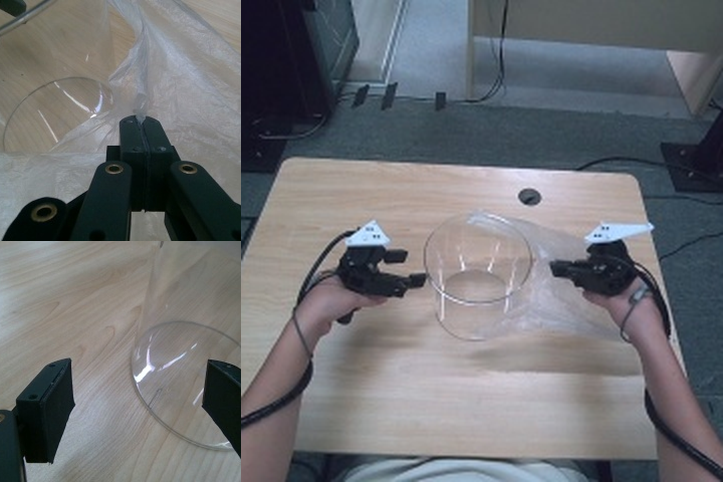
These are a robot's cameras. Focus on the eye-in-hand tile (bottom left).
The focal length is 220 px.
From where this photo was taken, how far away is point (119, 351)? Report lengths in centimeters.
I'd estimate 20.8 cm.

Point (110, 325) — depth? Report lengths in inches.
Approximately 8.9 in.

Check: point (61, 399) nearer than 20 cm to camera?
yep

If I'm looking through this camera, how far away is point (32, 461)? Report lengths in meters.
Estimated at 0.073 m.

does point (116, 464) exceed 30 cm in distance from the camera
nope

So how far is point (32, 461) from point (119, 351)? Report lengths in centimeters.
About 14.5 cm.

